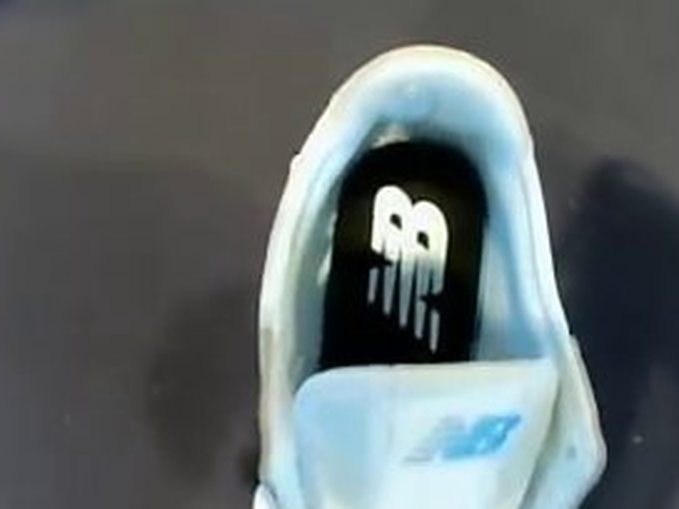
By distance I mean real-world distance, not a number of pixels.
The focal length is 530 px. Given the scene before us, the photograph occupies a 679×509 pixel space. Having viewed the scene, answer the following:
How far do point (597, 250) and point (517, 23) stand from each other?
130mm

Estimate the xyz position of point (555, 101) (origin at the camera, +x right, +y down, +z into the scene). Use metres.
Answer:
(0.106, -0.085, 0.249)

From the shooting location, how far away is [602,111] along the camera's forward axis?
0.817 feet

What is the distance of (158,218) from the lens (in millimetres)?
241

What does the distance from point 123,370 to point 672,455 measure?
0.931 feet

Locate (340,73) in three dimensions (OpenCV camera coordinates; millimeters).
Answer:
(-1, -90, 250)

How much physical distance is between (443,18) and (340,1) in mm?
53

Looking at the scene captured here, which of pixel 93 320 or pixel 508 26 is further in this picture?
pixel 508 26

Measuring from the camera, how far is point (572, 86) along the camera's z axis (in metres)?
0.251

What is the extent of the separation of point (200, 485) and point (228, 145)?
15.9 cm

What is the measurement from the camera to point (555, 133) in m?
0.247

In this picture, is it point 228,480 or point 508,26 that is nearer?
point 228,480

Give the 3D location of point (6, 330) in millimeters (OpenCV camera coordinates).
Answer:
(-175, 27, 234)

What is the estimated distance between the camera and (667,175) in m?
0.244

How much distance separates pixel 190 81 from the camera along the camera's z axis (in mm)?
251

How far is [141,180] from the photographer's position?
0.243 metres

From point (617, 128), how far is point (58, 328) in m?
0.301

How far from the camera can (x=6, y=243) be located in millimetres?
240

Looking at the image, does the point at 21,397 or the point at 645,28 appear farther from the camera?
the point at 645,28

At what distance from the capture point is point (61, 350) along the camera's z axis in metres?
0.232
